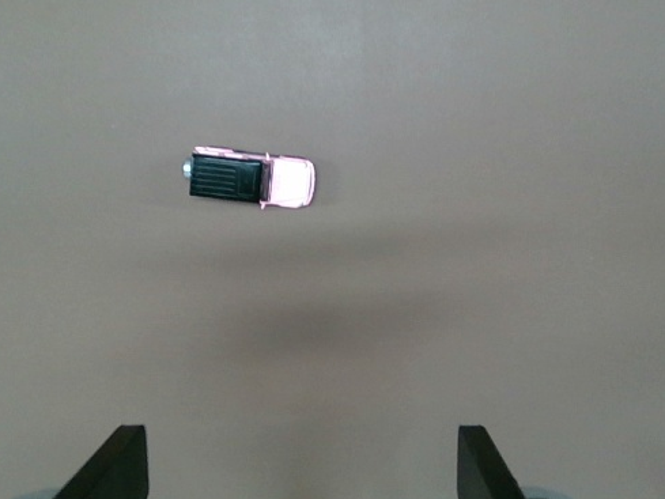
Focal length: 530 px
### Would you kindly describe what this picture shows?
A small pink and black toy vehicle sits on a plain greyish surface, with two dark gripper fingers visible at the bottom edge.

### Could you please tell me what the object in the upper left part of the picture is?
A toy jeep

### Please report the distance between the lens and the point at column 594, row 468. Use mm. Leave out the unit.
653

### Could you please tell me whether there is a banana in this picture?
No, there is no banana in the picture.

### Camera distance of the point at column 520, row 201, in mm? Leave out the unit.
572

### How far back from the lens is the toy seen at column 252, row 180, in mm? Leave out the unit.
524

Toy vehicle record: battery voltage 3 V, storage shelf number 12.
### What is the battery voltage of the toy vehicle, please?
3 V

